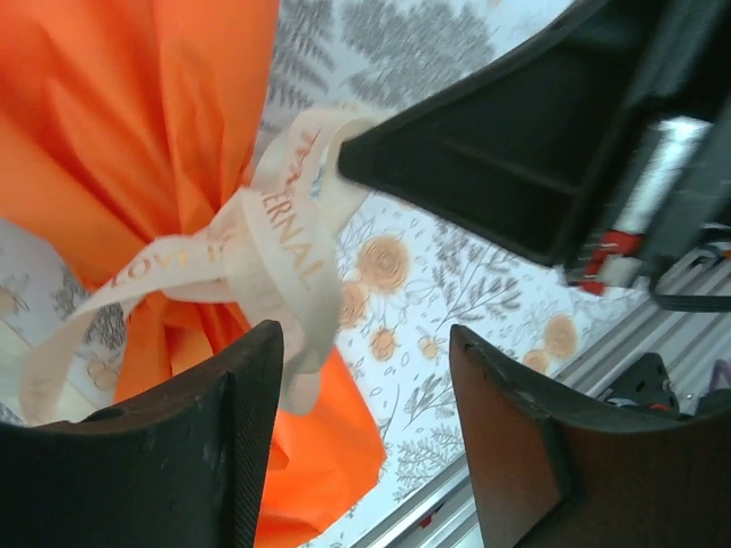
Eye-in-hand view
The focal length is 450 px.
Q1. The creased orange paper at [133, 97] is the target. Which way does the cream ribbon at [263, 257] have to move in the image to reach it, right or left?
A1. left

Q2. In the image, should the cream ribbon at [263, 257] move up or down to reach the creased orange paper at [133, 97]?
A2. up

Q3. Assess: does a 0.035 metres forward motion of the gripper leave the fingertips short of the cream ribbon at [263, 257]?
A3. nope

